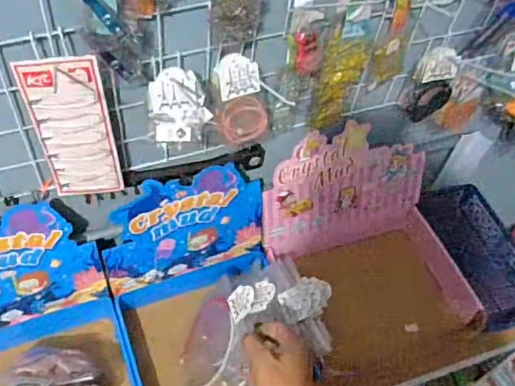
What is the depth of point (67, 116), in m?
0.594
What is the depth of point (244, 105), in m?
0.611
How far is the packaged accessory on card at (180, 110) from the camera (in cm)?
58.9
